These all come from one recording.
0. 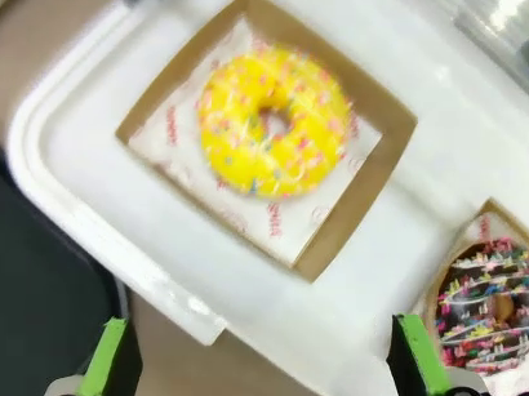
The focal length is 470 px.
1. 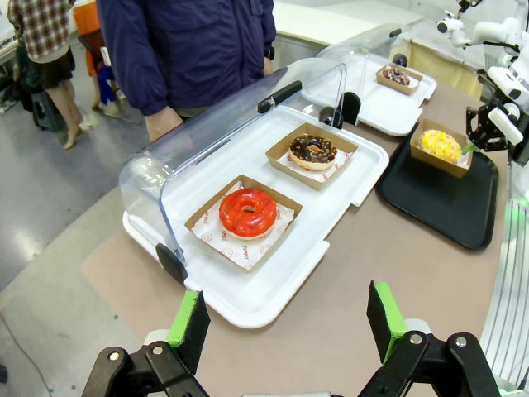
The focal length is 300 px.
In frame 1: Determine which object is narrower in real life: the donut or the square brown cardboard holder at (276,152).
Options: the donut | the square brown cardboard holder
the donut
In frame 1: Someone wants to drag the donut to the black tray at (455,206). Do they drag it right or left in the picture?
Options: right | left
right
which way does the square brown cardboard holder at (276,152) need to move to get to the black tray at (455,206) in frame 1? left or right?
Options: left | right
right
